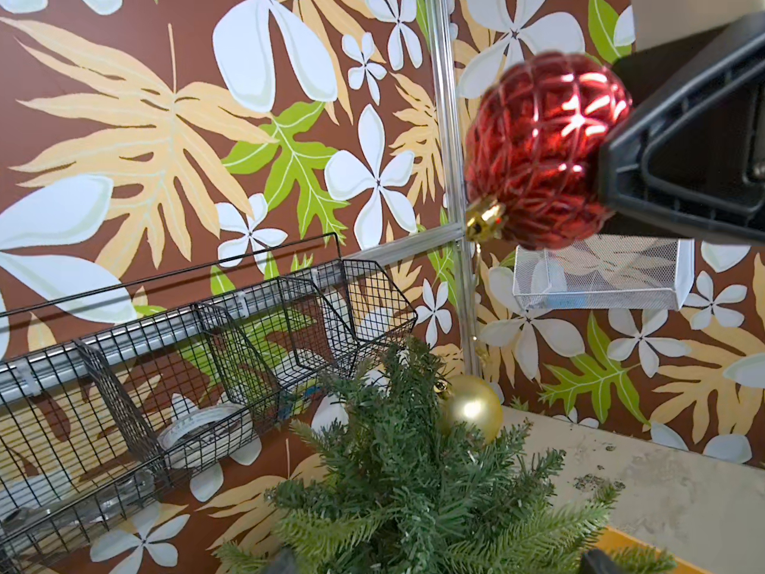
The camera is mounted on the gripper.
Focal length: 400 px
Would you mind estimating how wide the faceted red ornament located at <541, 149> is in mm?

40

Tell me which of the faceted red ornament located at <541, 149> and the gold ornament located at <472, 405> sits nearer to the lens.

faceted red ornament

